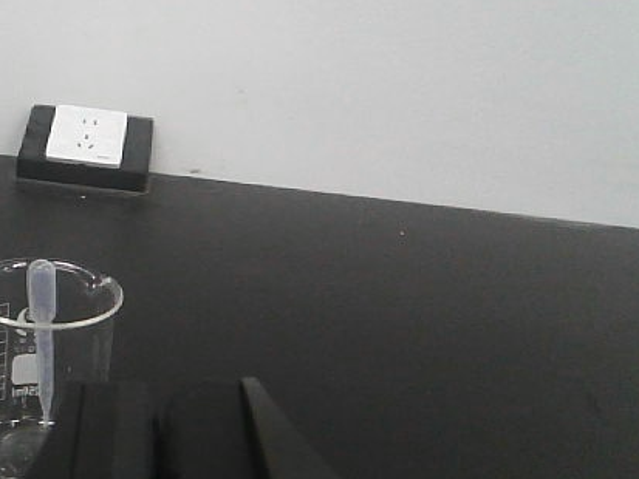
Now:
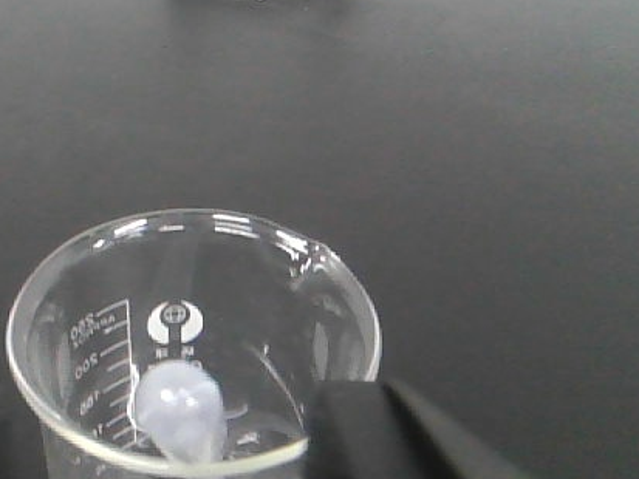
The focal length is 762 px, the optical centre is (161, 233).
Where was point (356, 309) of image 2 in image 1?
[116, 300]
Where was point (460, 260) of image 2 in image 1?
[193, 337]
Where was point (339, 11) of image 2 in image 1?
[136, 208]
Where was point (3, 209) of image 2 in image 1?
out of view
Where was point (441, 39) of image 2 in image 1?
[199, 229]
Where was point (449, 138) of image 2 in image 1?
[196, 280]
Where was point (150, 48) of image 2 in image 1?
[5, 222]
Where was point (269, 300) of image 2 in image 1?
[79, 301]
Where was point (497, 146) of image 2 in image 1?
[224, 285]
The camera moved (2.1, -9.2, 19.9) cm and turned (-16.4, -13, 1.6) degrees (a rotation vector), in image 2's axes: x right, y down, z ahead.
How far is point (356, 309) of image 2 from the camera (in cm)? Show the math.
In image 1: (116, 300)
Lens distortion: small
Without the rotation = (116, 300) rotated by (16.4, 13, -1.6) degrees = (291, 77)
Parallax in y = 77 - 309 = -232 px
Pixels from centre = 77 - 233 = -156 px
Depth = (focal length × move down - pixels from centre × move ahead) / parallax = (762 × (-9.2) - (-156) × 19.9) / (-232) = (-7010.4 - (-3104.4)) / (-232) = -3906 / (-232) = 16.8 cm
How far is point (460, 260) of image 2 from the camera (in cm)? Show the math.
In image 1: (193, 337)
Lens distortion: small
Without the rotation = (193, 337) rotated by (16.4, 13, -1.6) degrees = (372, 113)
Parallax in y = 113 - 260 = -147 px
Pixels from centre = 113 - 233 = -120 px
Depth = (focal length × move down - pixels from centre × move ahead) / parallax = (762 × (-9.2) - (-120) × 19.9) / (-147) = (-7010.4 - (-2388)) / (-147) = -4622.4 / (-147) = 31.4 cm
